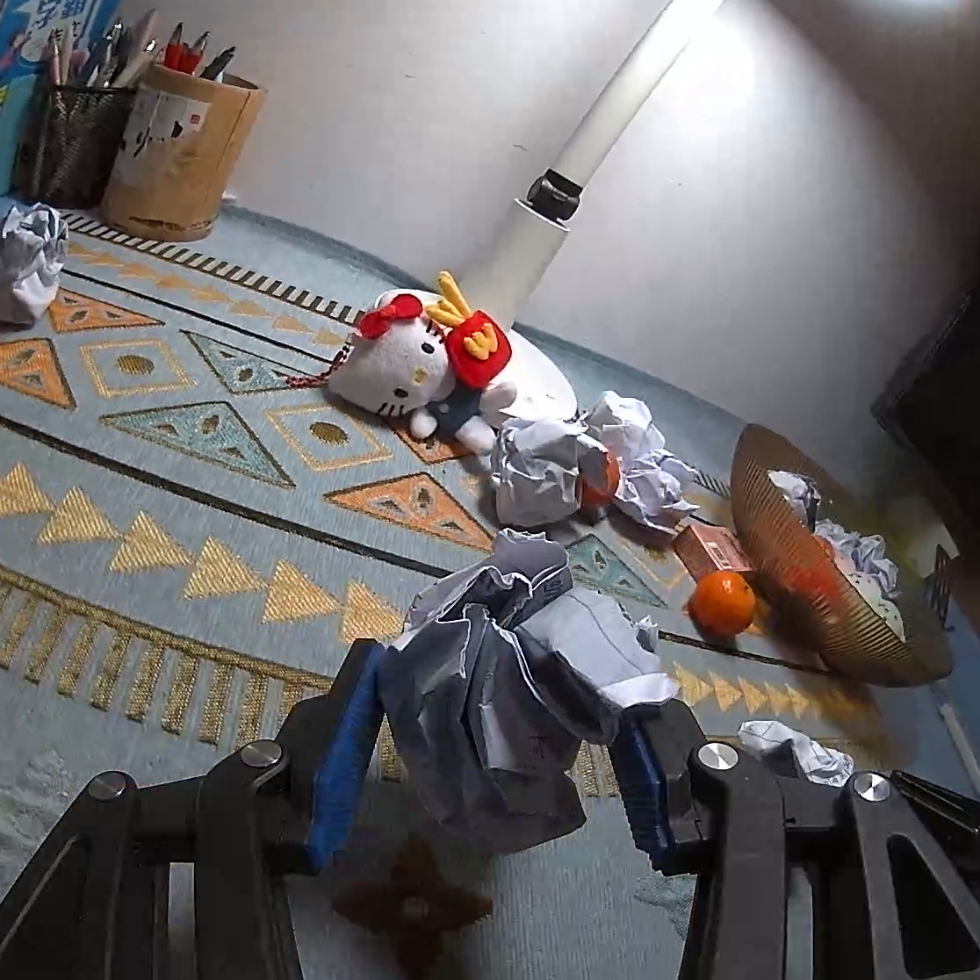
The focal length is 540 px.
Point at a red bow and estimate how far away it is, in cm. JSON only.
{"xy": [378, 320], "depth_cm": 24.4}
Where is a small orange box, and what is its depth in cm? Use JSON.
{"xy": [704, 550], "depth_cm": 31.8}
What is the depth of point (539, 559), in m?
0.111
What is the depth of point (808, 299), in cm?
44.9
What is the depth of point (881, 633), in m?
0.255
